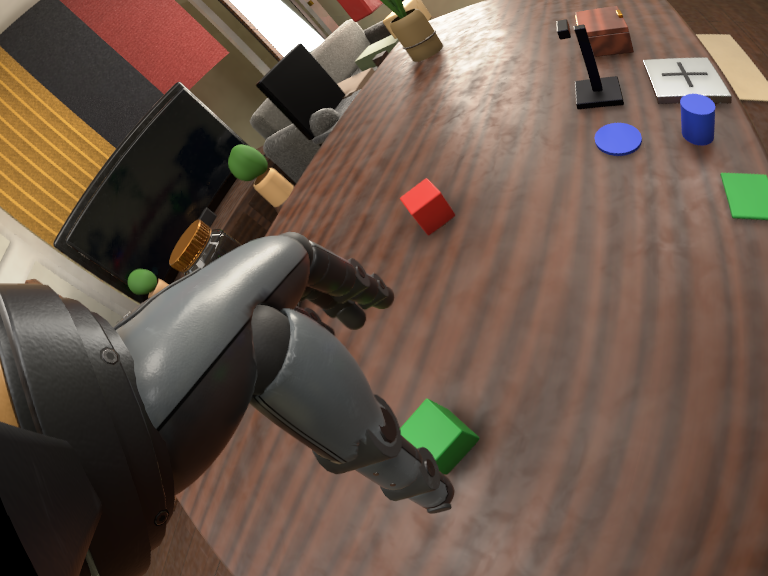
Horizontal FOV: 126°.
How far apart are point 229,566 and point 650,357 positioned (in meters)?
0.608

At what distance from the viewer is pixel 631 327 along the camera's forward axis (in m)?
0.271

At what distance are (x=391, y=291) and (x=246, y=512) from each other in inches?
17.21

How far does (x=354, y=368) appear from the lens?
0.319ft

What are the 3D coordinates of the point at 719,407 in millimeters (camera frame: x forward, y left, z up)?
(184, -284, -101)

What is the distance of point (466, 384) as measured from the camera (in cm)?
34.6

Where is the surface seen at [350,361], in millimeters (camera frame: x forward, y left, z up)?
(97, 9, -21)

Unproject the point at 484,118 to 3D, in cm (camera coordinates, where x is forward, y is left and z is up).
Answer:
(56.7, -18.3, 30.9)

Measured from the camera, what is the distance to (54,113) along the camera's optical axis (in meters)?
1.364

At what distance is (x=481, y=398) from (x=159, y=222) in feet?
7.183

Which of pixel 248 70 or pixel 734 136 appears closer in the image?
pixel 734 136

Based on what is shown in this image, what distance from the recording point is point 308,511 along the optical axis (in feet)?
1.191

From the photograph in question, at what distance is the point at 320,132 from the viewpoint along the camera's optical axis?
1.734 m

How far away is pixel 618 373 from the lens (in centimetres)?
26.0

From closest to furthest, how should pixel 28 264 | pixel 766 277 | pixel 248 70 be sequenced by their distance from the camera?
pixel 766 277 → pixel 28 264 → pixel 248 70

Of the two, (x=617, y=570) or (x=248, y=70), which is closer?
(x=617, y=570)

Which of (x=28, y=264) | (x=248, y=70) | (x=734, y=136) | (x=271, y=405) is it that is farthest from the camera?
(x=248, y=70)

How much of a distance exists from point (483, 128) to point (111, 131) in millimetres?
2519

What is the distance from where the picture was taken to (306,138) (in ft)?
5.946

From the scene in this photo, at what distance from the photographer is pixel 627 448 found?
0.730 ft

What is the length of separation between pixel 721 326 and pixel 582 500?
0.203m

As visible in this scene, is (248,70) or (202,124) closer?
(202,124)

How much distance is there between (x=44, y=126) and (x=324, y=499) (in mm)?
2722
